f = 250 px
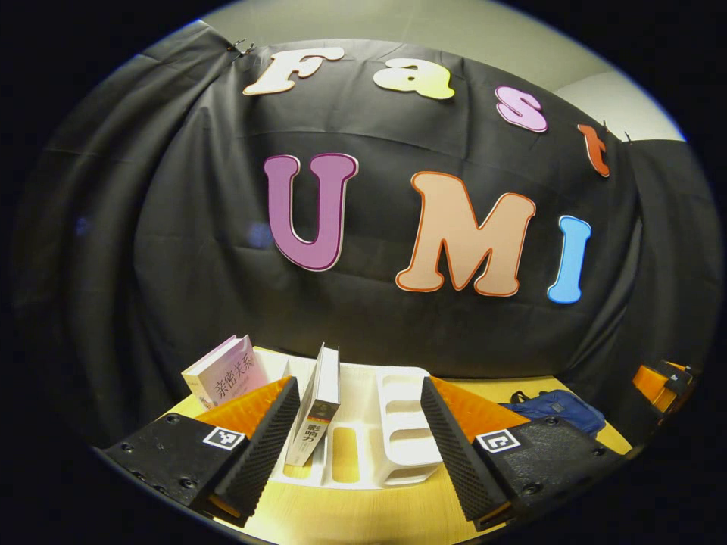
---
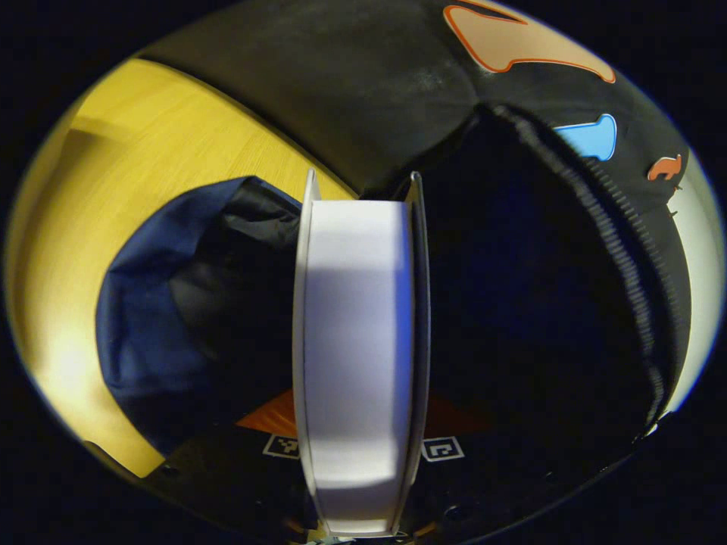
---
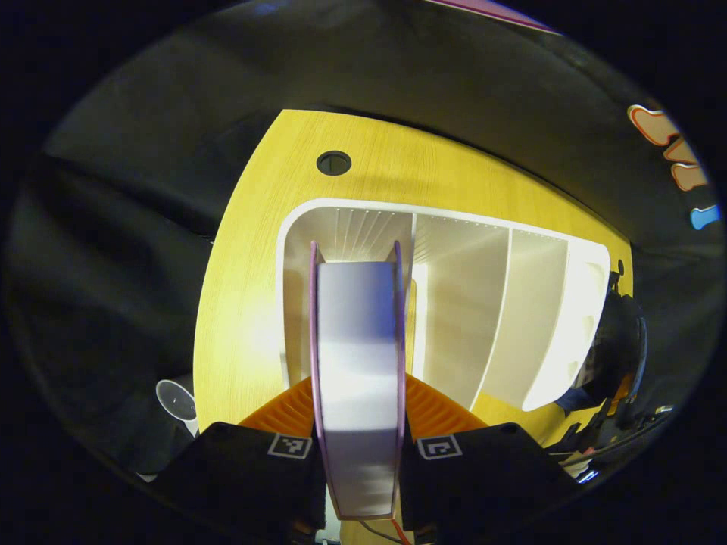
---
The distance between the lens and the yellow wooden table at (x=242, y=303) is thirty centimetres.
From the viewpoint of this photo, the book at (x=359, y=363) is ten centimetres away.
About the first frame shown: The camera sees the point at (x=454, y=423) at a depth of eight centimetres.
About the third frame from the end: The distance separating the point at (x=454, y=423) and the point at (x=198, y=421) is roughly eleven centimetres.
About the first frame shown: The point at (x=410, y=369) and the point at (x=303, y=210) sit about forty-six centimetres from each other.
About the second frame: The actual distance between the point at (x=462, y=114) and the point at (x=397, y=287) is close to thirty-five centimetres.
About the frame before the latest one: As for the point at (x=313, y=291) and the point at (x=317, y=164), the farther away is the point at (x=317, y=164).
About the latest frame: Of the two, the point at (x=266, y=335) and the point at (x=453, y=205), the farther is the point at (x=453, y=205).
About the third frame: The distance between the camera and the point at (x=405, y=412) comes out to nine centimetres.
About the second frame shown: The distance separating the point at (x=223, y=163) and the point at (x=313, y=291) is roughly twenty-four centimetres.
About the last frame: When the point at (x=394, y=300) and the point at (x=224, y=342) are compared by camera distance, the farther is the point at (x=224, y=342).
